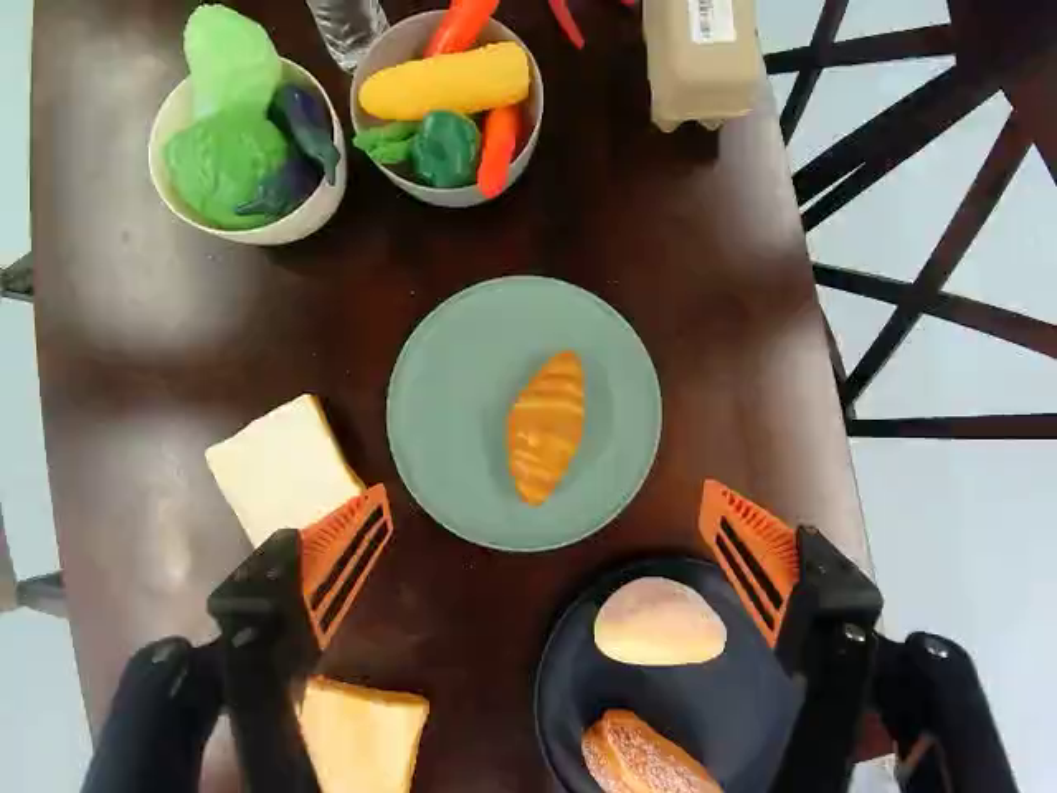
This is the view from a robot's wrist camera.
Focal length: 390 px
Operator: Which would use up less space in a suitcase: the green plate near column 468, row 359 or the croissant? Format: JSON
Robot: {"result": "the croissant"}
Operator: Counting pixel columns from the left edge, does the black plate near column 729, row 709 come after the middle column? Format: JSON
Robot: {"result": "yes"}
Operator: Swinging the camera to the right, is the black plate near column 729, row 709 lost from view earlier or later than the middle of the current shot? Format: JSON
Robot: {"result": "later"}
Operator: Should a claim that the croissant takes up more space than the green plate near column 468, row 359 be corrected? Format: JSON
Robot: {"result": "yes"}
